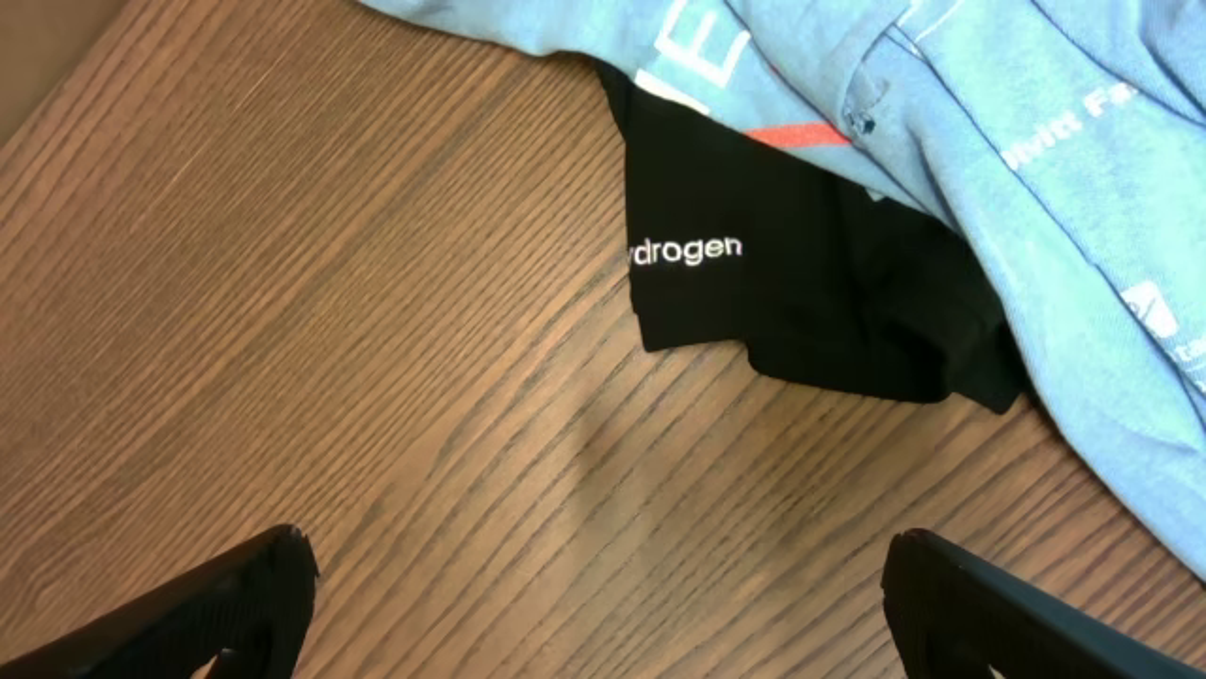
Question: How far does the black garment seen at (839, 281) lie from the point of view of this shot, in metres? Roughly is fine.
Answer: 0.21 metres

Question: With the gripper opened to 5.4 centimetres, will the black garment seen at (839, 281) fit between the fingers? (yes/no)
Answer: no

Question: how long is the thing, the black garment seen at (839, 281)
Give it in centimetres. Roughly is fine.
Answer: 15 centimetres

